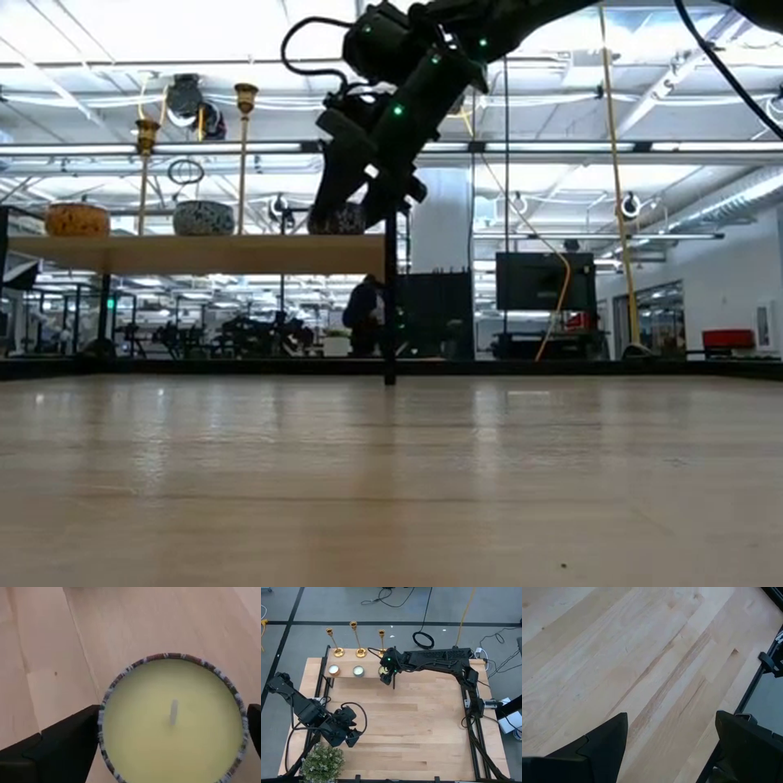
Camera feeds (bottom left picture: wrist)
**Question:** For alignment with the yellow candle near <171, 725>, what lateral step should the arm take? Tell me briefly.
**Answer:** Probably 0.3 centimetres to the left.

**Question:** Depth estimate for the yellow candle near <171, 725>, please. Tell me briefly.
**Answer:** About 9.0 centimetres from the camera.

